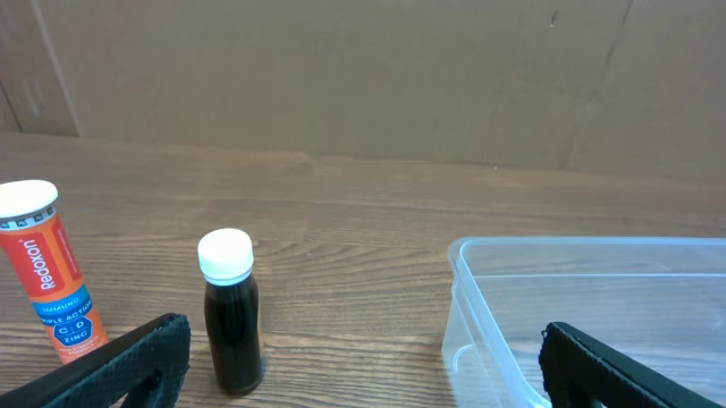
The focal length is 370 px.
Q1. The container at <633, 288> — left of the gripper or not? (Y/N)
A1. N.

Q2. How much more forward travel do the fingers need to be level with the container at <633, 288>? (in cm) Reply in plain English.
A2. 16.7 centimeters.

